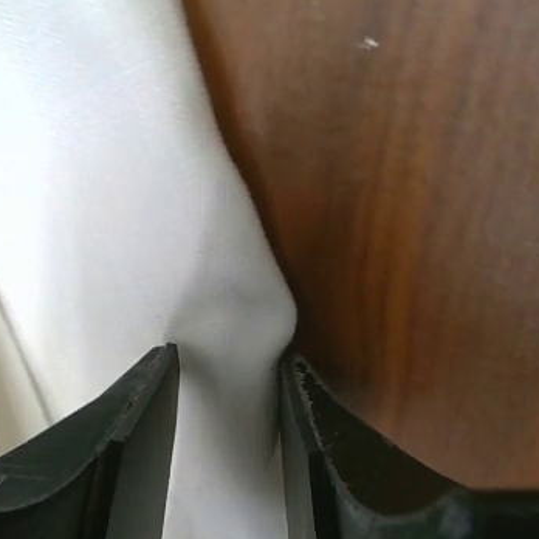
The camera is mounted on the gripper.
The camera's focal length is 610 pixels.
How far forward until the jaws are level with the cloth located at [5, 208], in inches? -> approx. 1.2 inches
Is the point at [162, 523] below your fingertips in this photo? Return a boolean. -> true
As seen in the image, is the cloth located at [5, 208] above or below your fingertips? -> above
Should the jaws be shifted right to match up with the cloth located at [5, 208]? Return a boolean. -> false
